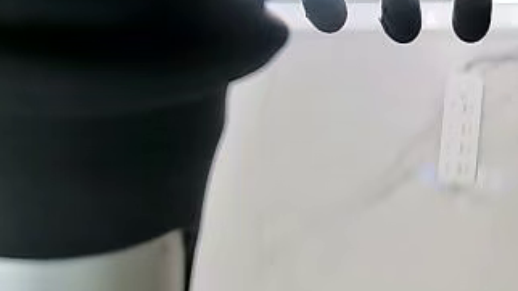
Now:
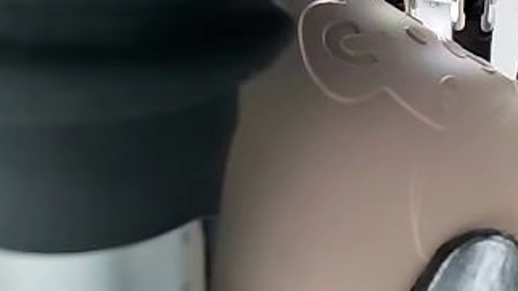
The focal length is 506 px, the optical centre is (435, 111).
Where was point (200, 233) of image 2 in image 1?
on the gripper
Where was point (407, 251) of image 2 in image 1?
out of view
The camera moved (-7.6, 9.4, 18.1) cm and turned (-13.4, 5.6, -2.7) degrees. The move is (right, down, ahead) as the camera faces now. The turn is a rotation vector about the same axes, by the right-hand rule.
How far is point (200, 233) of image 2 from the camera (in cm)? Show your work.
Match in image 1: it moves with the camera, so can't triangulate
Estimated depth ~ 6.8 cm
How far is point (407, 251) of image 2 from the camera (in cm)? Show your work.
Match in image 1: out of view, so can't triangulate
Estimated depth ~ 9.1 cm
